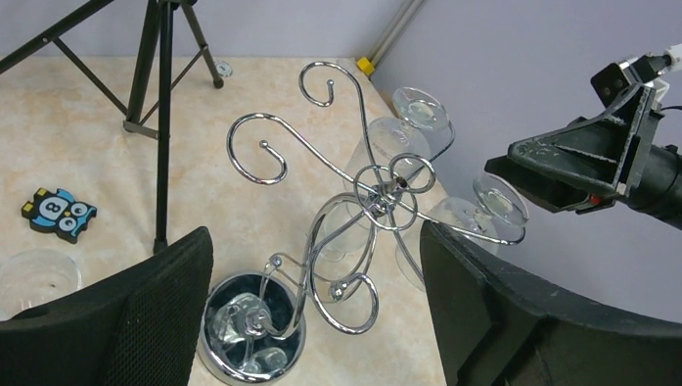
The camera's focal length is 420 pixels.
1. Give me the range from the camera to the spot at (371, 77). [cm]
109.9
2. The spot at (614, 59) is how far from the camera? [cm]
70.8
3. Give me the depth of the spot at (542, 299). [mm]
83
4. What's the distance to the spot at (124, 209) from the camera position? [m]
0.548
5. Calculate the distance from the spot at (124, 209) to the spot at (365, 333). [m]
0.380
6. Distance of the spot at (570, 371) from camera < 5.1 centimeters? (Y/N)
N
